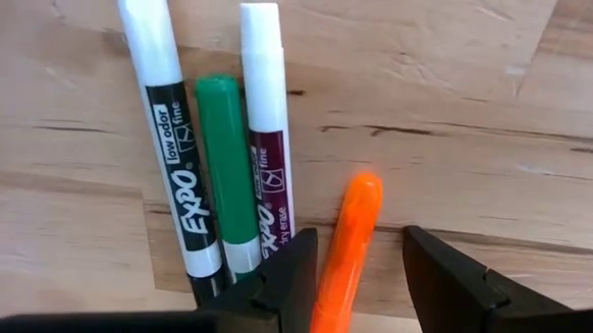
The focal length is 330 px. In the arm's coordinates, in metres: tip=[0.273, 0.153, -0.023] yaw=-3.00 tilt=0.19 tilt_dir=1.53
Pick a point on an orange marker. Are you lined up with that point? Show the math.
Orange marker: pixel (361, 207)
Where the gripper would land: (364, 239)
Offset right in the picture ≈ -0.002 m
Offset up in the picture ≈ 0.016 m
Picture right, in the arm's axes = (cos(yaw), sin(yaw)) = (cos(-3.00), sin(-3.00)) = (-0.990, -0.141)
Picture up, in the arm's axes = (-sin(yaw), cos(yaw)) = (0.141, -0.990)
Move = offset right × picture right + offset up × picture up = -0.002 × (-0.990, -0.141) + 0.016 × (0.141, -0.990) = (0.004, -0.016) m
Target = tip + move = (0.273, 0.153) + (0.004, -0.016) = (0.277, 0.137) m
Distance to move = √(0.004² + (-0.016)²) = 0.016 m
Lined up (within 0.02 m)? 0.016 < 0.02, so yes
